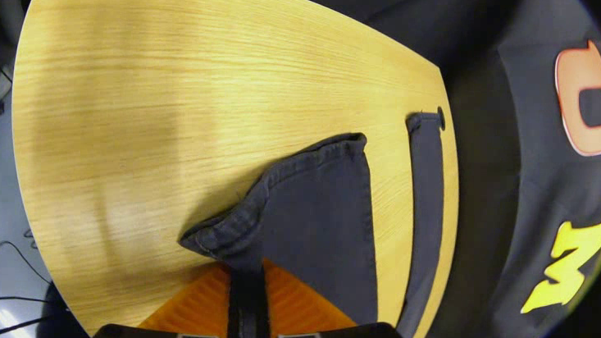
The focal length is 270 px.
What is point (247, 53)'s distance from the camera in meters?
0.167

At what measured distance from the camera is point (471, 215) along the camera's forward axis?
0.641 metres

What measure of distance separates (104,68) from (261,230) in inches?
5.80

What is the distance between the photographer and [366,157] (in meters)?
0.263

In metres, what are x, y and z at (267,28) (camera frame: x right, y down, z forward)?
(-0.021, -0.127, 0.181)

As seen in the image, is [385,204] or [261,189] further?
[385,204]

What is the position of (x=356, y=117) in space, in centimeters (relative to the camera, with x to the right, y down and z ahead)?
(5.9, -5.9, 26.3)

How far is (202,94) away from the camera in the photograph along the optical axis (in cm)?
14.3

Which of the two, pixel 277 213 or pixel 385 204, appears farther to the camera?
pixel 385 204

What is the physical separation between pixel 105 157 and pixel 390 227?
0.323m

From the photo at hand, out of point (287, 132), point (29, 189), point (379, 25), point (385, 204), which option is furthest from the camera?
point (379, 25)

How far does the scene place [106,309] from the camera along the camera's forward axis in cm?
9.7

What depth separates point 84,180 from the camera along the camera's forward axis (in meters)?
0.095

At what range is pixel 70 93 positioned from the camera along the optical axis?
8.7 cm

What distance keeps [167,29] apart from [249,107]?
8.1 cm

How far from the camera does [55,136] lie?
0.083m

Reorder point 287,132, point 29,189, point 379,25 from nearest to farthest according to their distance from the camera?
1. point 29,189
2. point 287,132
3. point 379,25

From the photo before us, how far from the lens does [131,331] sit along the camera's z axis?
2.25 inches

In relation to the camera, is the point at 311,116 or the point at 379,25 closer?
the point at 311,116

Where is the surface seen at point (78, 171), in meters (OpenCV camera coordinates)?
(-0.105, 0.002, 0.093)

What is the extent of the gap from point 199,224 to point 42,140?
0.102 metres

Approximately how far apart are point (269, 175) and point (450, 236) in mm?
638

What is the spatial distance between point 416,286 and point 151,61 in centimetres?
55.4
